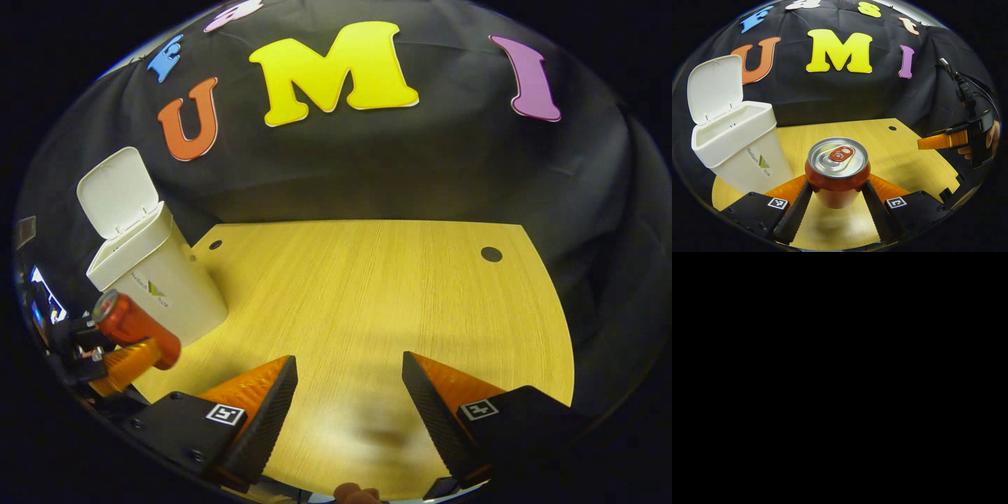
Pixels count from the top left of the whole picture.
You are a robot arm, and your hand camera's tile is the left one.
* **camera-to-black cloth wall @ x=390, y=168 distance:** 487mm
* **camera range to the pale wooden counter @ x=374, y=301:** 415mm
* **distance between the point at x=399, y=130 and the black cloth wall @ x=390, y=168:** 109mm
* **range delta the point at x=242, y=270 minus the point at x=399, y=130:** 163mm
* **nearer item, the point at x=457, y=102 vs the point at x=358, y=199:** The point at x=457, y=102
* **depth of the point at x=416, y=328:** 353mm
